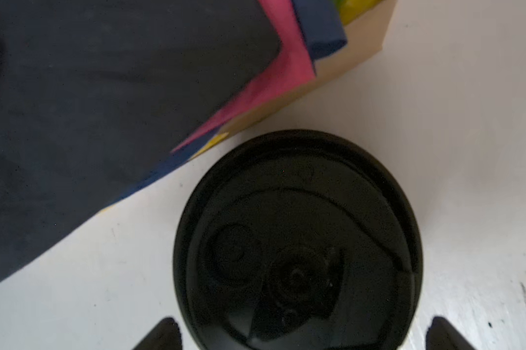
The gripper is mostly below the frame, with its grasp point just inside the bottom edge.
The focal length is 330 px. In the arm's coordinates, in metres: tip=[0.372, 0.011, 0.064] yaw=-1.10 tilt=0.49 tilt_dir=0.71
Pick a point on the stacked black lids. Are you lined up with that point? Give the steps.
Stacked black lids: pixel (297, 264)
Where the gripper would land: (303, 321)
Error right in the picture ≈ -0.002 m
Error up in the picture ≈ 0.017 m
Picture right, in the arm's axes = (cos(yaw), sin(yaw)) = (cos(-1.10), sin(-1.10)) = (0.454, -0.891)
Picture up, in the arm's axes = (-sin(yaw), cos(yaw)) = (0.891, 0.454)
Move = error right × picture right + error up × picture up = -0.002 × (0.454, -0.891) + 0.017 × (0.891, 0.454) = (0.014, 0.010) m
Goal = tip + move = (0.372, 0.011) + (0.014, 0.010) = (0.386, 0.021) m
Distance to move = √(0.014² + 0.010²) = 0.017 m
Lined up (within 0.02 m)? 0.017 < 0.02, so yes
